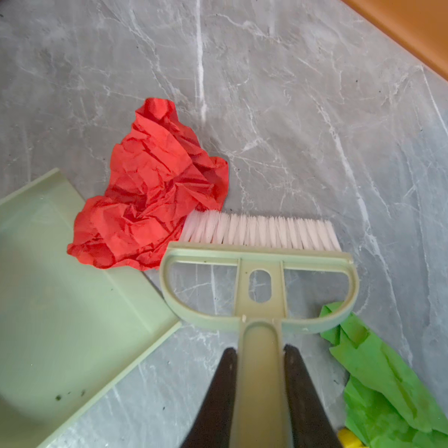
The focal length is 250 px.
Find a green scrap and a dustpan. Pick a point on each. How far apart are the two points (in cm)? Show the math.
Green scrap: at (395, 416), depth ≈ 16.2 cm
Dustpan: at (49, 325), depth ≈ 15.4 cm
Offset in the image plane ≈ 22.3 cm
Depth offset = 16.2 - 15.4 = 0.8 cm
Total distance = √(offset in the image plane² + depth offset²) = √(22.3² + 0.8²) = 22.3 cm
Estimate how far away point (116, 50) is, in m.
0.213
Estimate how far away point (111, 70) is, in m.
0.208
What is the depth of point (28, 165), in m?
0.177
